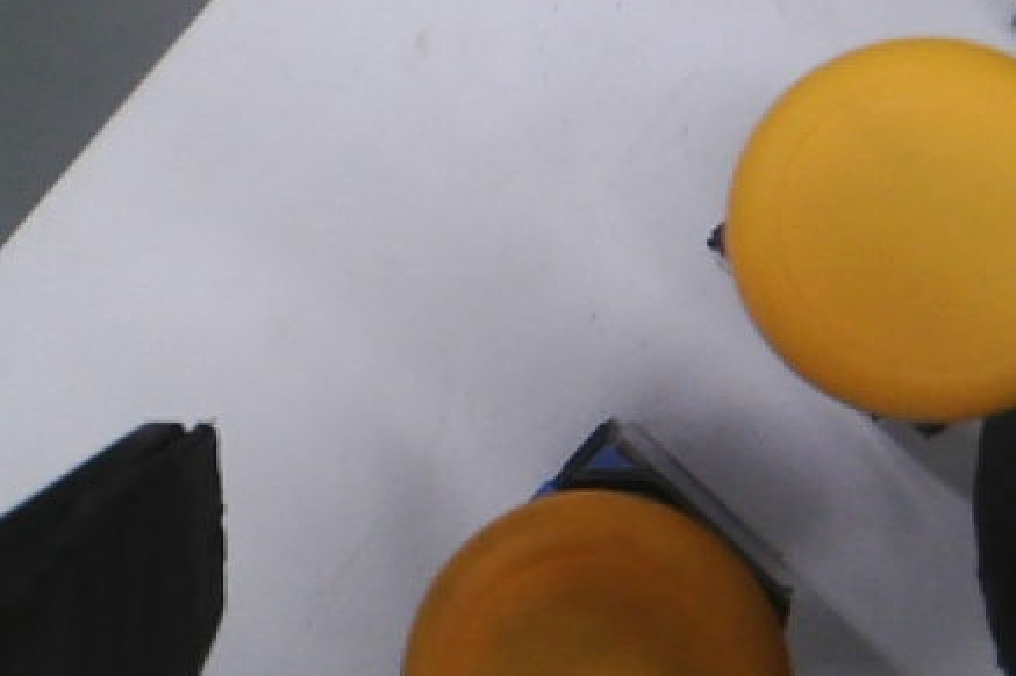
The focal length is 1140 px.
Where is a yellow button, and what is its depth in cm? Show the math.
Pixel: (928, 228)
Edges: (927, 40), (927, 419)
Size in pixels = 419 − 40 = 379 px
Real size ≈ 3.7 cm
Depth = focal length × real size ÷ size in pixels = 1140 × 3.7 ÷ 379 = 11.1 cm
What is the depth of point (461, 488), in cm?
18.9
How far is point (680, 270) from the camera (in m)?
0.19
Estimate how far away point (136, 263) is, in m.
0.20
